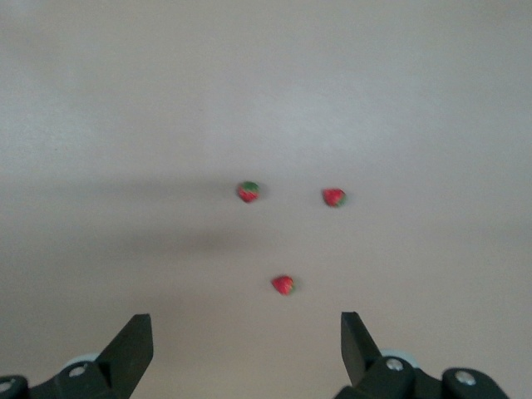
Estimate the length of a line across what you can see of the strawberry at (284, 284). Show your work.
Real span ≈ 3.5 cm
Opposite edges: (276, 276), (291, 291)
Span in the image = √((291 - 276)² + (291 - 276)²) = 21 px
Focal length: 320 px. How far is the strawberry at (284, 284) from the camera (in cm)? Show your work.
Distance from the camera = focal length × real span / span in the image = 320 × 3.5 / 21 = 53.3 cm
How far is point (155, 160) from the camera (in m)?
0.527
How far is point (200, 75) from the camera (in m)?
0.504
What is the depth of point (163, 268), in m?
0.560
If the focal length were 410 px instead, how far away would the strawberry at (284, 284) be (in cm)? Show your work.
Distance from the camera = focal length × real span / span in the image = 410 × 3.5 / 21 = 68.3 cm
